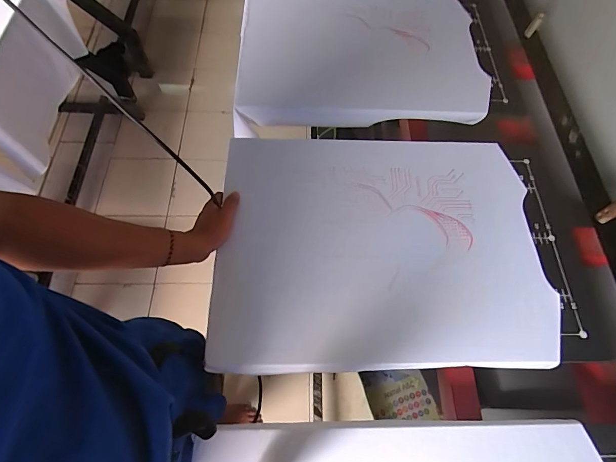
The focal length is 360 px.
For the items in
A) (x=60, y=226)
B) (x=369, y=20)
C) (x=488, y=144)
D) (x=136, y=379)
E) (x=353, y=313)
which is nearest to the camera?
(x=136, y=379)

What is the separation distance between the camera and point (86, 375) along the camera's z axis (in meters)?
0.286

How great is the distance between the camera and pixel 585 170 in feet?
2.341

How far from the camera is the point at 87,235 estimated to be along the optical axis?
46.6 centimetres

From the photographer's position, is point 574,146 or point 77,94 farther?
point 77,94

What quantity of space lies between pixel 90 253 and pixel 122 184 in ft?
5.385

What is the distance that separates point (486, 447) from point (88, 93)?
95.70 inches

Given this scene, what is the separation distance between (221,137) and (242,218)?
55.17 inches

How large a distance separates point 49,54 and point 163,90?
59.92 inches

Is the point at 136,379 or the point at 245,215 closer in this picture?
the point at 136,379

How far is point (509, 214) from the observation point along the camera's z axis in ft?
2.019

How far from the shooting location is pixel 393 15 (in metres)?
0.877

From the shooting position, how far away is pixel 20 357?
9.05 inches

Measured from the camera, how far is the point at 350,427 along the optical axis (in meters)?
0.470

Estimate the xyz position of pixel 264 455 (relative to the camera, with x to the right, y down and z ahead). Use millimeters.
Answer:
(-54, 283, 452)

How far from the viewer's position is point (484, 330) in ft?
1.739

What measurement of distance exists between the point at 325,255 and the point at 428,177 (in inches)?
9.42

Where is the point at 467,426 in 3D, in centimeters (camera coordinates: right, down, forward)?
(21.2, 25.9, 46.8)

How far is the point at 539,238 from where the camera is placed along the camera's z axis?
1.965 ft

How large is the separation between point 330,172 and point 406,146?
0.160 m

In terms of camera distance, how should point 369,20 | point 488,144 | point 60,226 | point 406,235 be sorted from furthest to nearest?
point 369,20, point 488,144, point 406,235, point 60,226

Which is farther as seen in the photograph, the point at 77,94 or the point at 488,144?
the point at 77,94

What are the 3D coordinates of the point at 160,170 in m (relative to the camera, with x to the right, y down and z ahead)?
(-0.774, -0.320, 1.908)
